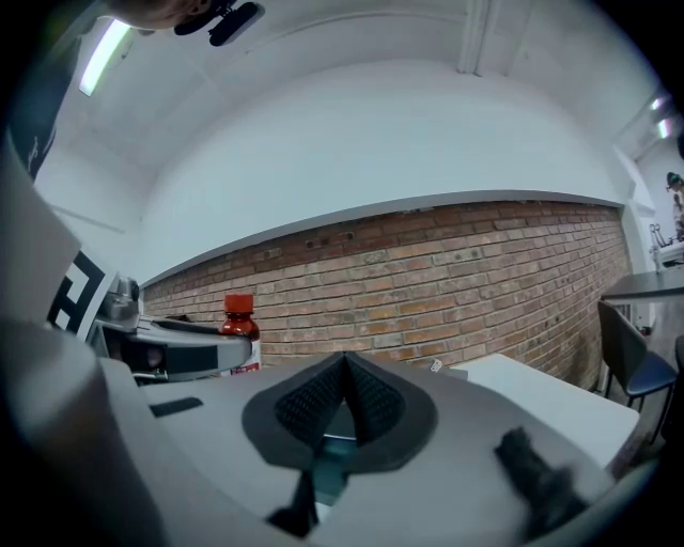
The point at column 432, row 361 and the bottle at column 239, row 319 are twenty-two inches apart.
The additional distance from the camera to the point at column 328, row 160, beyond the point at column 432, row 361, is seven inches.
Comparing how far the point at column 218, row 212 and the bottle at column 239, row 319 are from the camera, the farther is the point at column 218, row 212.
